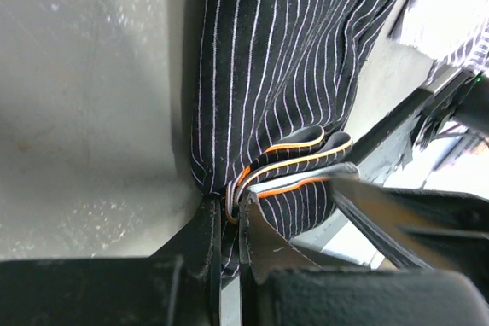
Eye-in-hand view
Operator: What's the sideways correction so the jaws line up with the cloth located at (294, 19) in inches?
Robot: Centering the tool tip on the cloth located at (294, 19) calls for a sideways translation of 0.8 inches to the right.
